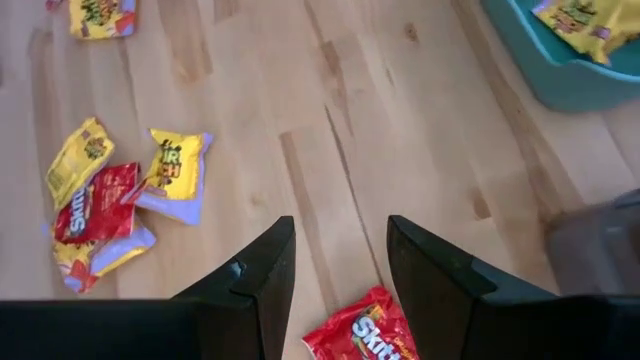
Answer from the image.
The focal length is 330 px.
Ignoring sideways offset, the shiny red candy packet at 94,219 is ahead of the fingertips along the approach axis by 14.3 cm.
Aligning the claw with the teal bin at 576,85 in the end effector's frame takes 12.9 cm to the right and 4.2 cm up.
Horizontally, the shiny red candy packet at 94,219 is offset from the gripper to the left.
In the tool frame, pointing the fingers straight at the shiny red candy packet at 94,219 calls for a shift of 19.7 cm to the left and 7.1 cm down.
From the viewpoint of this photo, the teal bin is 17.3 cm away.
